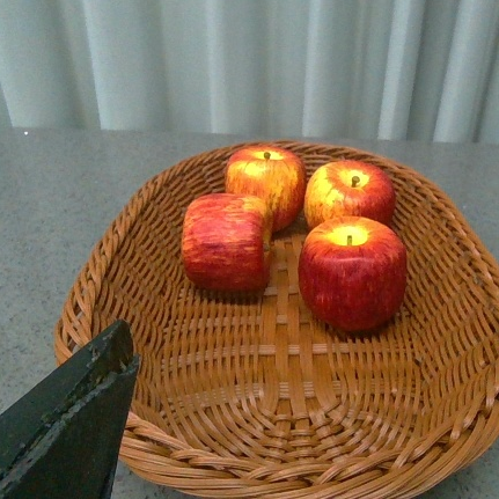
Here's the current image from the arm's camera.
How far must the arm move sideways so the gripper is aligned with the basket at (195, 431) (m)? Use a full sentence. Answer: The horizontal offset in the image from the tool tip to the basket at (195, 431) is 0.050 meters left.
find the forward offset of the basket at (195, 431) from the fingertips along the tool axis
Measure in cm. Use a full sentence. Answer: The fingertips would come level with the basket at (195, 431) after a forward move of 7.2 centimeters.
